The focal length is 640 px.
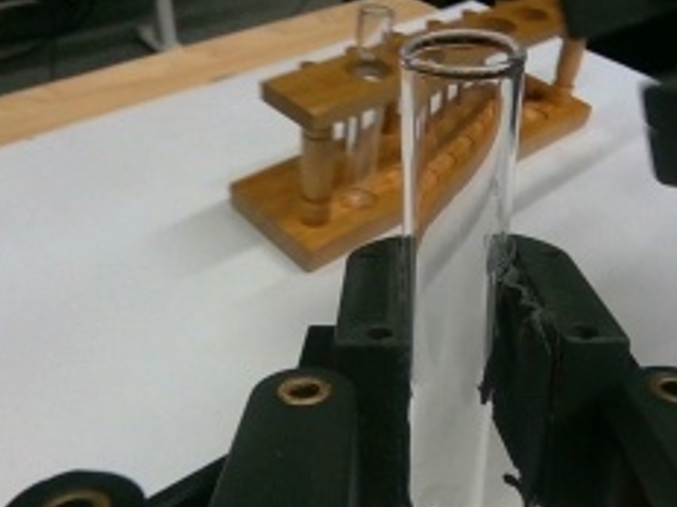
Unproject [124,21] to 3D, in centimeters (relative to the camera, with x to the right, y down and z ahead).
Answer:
(-64.7, -70.6, 201.9)

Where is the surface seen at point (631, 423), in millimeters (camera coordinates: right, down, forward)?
(29, 17, 60)

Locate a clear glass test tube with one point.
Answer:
(458, 271)

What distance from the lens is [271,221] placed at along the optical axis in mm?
317

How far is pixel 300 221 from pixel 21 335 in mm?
130

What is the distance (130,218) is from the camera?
33.5cm

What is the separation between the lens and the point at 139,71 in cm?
49.7

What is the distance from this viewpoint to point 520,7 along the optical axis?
350mm

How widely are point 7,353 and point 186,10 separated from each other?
6.711 ft

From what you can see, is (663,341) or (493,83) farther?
(663,341)

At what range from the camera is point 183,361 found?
26.7 centimetres

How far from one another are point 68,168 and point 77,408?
0.165m

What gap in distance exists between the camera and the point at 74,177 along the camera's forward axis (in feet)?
1.184

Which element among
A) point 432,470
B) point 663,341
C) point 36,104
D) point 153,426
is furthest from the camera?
point 36,104

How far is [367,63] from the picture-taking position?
0.288 meters

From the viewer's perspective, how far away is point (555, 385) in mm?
68

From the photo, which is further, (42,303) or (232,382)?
(42,303)

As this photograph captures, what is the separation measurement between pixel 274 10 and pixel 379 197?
1.993 m
